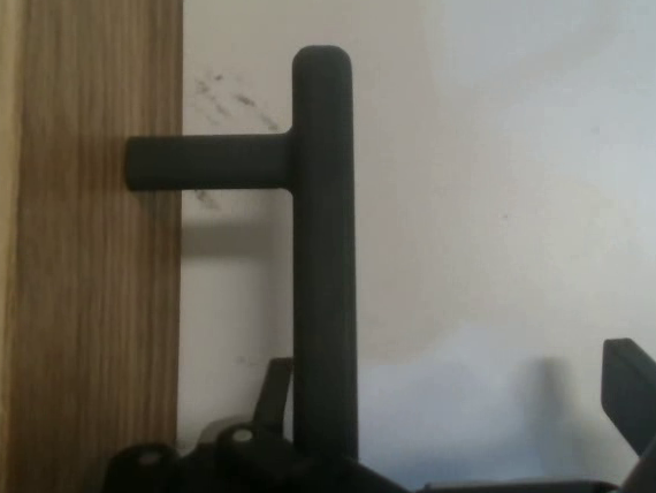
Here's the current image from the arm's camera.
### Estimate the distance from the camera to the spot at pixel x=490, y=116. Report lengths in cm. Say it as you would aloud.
Twenty-four centimetres.

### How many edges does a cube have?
12 edges

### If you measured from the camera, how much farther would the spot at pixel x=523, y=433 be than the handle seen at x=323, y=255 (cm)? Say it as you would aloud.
Eight centimetres.

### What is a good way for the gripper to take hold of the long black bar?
Close the fingers evenly around the long straight part and pull steadily without twisting.

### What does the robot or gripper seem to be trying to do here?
Reach for a black handle

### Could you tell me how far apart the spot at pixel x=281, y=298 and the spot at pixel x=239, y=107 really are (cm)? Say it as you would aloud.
Seven centimetres.

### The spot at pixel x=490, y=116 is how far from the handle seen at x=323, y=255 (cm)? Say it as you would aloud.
Twelve centimetres.

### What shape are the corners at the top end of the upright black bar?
Rounded

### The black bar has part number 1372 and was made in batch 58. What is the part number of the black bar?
1372

